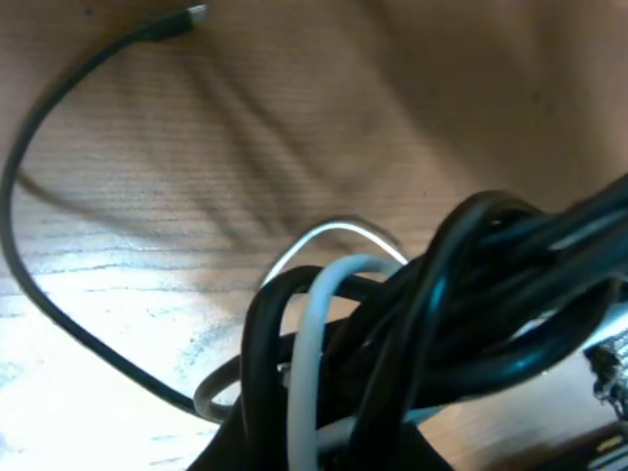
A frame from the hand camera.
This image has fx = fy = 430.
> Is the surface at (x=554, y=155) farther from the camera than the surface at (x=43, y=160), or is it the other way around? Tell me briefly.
The surface at (x=554, y=155) lies farther out.
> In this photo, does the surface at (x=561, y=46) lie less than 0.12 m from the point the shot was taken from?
No.
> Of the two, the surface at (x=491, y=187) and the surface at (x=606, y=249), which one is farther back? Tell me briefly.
It would be the surface at (x=491, y=187).
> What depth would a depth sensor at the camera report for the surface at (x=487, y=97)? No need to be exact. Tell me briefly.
It's roughly 0.27 m from the lens.
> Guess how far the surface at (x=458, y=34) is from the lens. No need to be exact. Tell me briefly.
Maybe 0.25 m.
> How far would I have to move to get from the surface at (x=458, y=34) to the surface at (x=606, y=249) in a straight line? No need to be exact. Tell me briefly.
Roughly 0.21 m in a straight line.
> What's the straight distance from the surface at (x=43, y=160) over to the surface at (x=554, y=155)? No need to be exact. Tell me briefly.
Just about 0.32 m.
